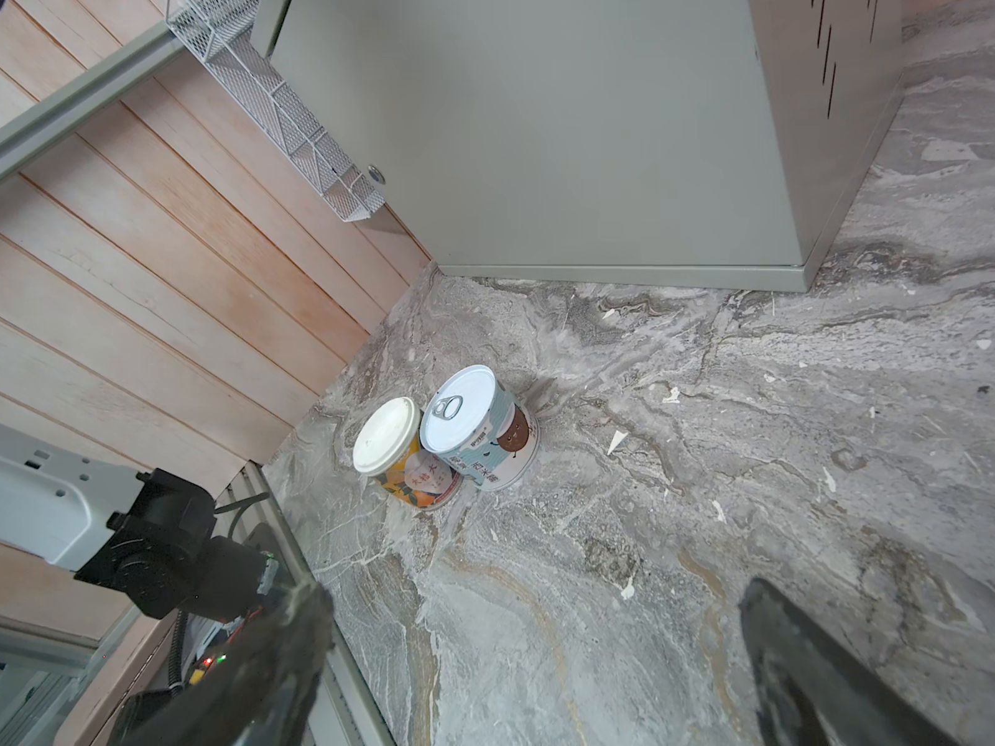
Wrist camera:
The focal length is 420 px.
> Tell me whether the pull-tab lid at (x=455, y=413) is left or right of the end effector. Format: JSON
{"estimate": "left"}
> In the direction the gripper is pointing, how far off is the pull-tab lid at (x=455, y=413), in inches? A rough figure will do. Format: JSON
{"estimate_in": 8}
